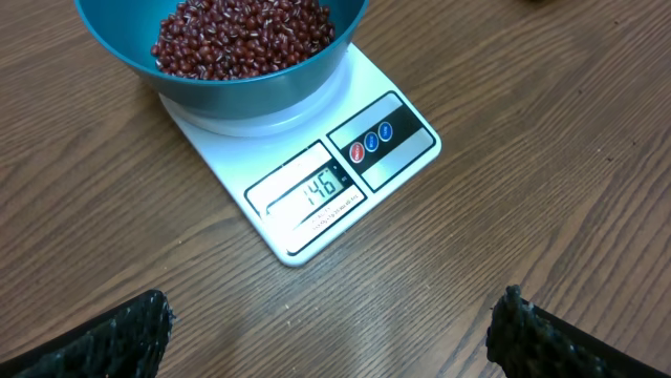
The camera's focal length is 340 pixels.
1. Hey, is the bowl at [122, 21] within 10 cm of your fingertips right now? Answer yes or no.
No
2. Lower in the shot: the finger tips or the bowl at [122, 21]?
In the shot, the finger tips appear lower than the bowl at [122, 21].
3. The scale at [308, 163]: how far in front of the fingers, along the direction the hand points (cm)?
It's 15.5 cm.
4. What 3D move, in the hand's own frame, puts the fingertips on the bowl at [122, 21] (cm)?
The gripper should go 13.3 cm left, 7.4 cm up and 16.2 cm forward.
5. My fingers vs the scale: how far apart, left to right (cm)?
Just about 2.0 cm left.
